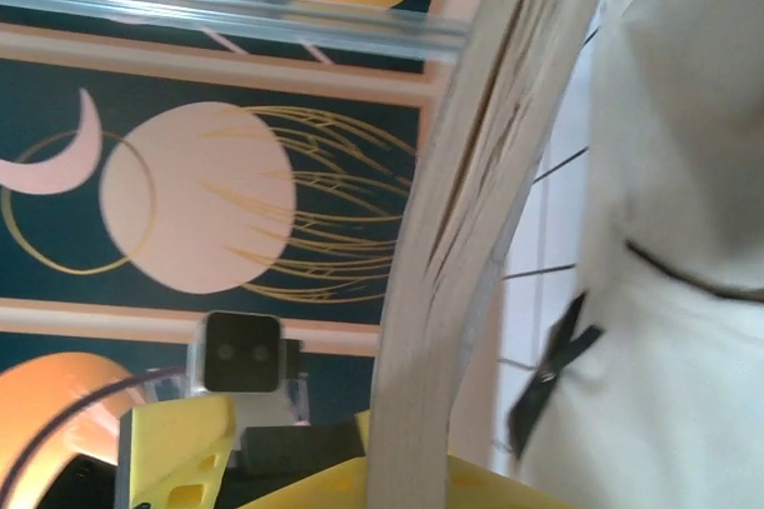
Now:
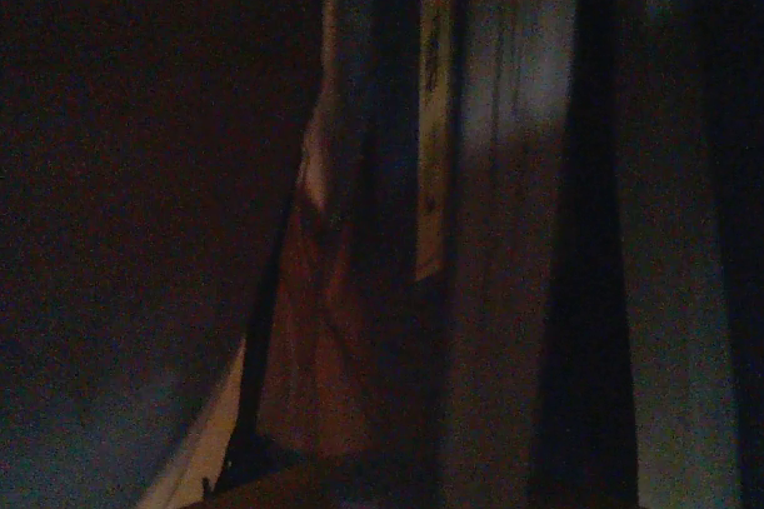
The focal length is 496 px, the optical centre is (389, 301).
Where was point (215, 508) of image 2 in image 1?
on the gripper
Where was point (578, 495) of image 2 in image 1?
on the gripper
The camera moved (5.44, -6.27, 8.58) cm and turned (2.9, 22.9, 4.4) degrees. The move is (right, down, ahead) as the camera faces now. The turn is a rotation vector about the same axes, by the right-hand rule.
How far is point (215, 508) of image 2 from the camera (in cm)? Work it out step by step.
Same point in image 1: it moves with the camera, so can't triangulate
Depth ~ 7.2 cm
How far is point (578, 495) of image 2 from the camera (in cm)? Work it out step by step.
Same point in image 1: it moves with the camera, so can't triangulate
Depth ~ 7.3 cm
